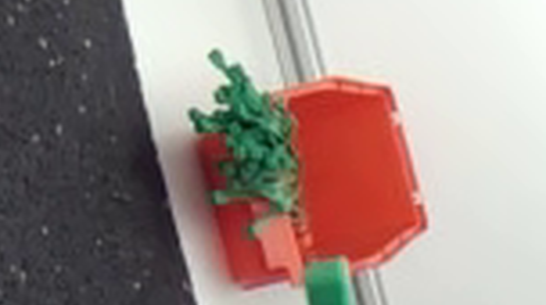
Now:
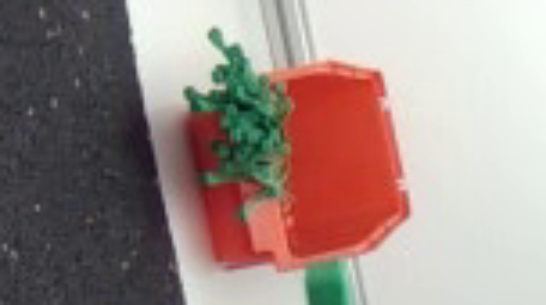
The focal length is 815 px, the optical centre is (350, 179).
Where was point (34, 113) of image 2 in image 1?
[38, 138]
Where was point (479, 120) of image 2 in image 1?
[492, 130]
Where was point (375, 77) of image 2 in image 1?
[384, 92]
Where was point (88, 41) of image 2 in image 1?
[91, 68]
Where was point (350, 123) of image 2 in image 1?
[360, 139]
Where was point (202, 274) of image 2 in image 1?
[218, 293]
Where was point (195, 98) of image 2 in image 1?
[199, 119]
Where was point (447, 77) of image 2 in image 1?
[458, 89]
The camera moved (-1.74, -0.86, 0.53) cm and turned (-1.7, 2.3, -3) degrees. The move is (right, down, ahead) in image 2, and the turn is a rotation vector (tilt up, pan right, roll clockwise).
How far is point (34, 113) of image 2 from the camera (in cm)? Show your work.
Same point in image 1: (38, 138)
Lens distortion: too large to triangulate
Depth by eye ≈ 40.4 cm
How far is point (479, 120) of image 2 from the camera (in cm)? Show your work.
Same point in image 1: (492, 130)
Lens distortion: small
Corrected for the turn = (492, 130) rotated by (1.7, -2.3, 3) degrees = (462, 113)
Shift in x = 462 − 479 = -17 px
Pixels from centre = 462 − 350 = 112 px
Depth = (focal length × move right − pixels from centre × move ahead) / shift = (815 × (-1.74) − 112 × 0.53) / (-17) = (-1418.1 − 59.36) / (-17) = -1477.46 / (-17) = 86.9 cm
